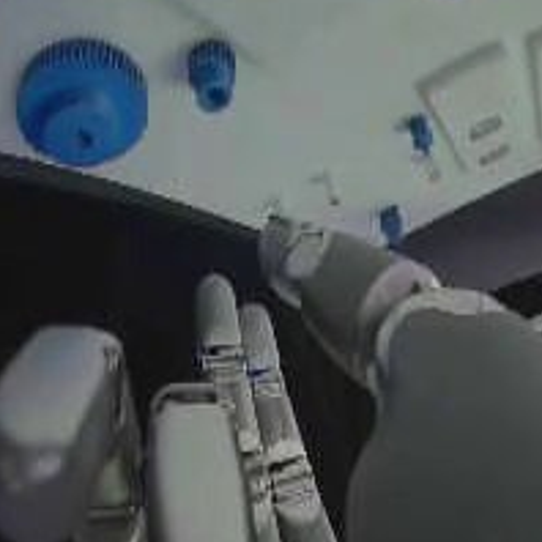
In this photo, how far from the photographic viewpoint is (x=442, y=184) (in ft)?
0.984

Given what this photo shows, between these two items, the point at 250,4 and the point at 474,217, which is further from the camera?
the point at 474,217

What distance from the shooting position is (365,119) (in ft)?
0.733

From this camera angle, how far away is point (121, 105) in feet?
0.529

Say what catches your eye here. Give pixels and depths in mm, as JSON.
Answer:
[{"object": "gear", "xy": [83, 99], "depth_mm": 152}]

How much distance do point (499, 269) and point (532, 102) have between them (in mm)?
405

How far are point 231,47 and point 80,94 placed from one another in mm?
66

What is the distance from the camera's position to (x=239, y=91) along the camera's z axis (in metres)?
0.190

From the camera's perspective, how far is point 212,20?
0.150m

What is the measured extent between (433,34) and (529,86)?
3.23 inches

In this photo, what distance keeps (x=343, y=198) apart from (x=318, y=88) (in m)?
0.115

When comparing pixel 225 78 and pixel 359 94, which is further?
pixel 359 94

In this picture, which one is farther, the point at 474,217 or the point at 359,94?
the point at 474,217

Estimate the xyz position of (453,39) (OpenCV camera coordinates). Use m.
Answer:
(0.088, -0.104, 0.173)

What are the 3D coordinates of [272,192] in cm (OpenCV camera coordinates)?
(0.0, -4.6, 27.9)

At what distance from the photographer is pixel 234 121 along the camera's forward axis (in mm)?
208

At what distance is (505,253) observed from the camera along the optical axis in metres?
0.474

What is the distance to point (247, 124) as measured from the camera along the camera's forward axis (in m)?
0.213
